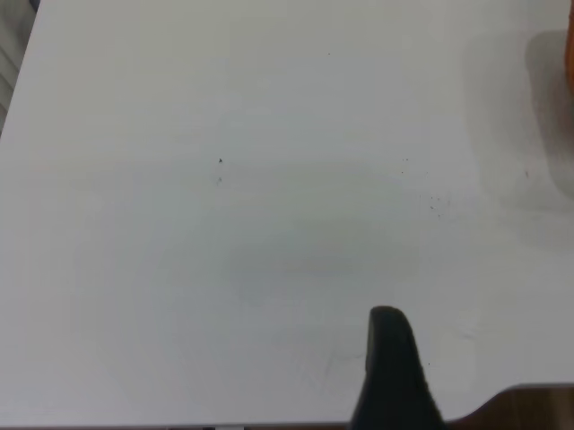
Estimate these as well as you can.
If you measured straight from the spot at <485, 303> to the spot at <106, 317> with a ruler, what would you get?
30.0 centimetres.
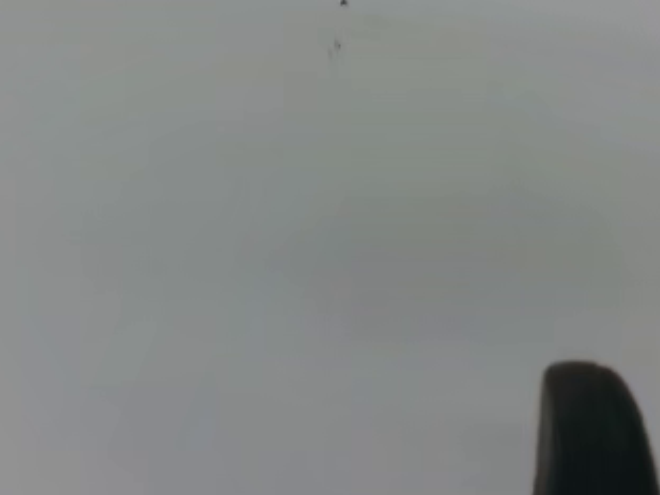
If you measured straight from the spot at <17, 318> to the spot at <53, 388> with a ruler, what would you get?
2.9 centimetres.
